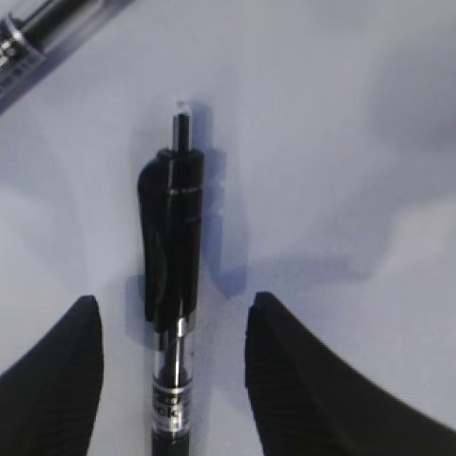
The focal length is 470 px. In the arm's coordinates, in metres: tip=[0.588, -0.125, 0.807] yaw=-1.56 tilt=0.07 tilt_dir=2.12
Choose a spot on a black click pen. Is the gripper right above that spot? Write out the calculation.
Black click pen: at (18, 43)
Where the gripper would land: (171, 308)
Gap right in the image ≈ -0.032 m
Gap up in the image ≈ 0.064 m
Image right, in the arm's axes = (cos(yaw), sin(yaw)) = (cos(-1.56), sin(-1.56)) = (0.011, -1.000)
Image up, in the arm's axes = (-sin(yaw), cos(yaw)) = (1.000, 0.011)
Move = gap right × image right + gap up × image up = -0.032 × (0.011, -1.000) + 0.064 × (1.000, 0.011) = (0.064, 0.033) m
New position = tip + move = (0.588, -0.125) + (0.064, 0.033) = (0.652, -0.092) m
Length of the move = √(0.064² + 0.033²) = 0.072 m
Lined up (within 0.02 m)? 0.072 ≥ 0.02, so no
